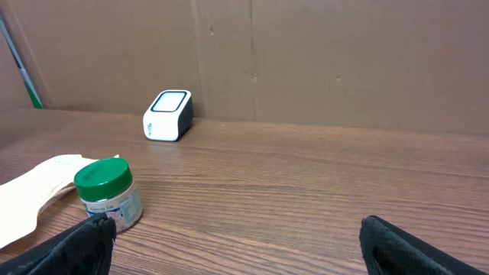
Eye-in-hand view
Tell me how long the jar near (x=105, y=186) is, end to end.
Roughly 10.1 centimeters
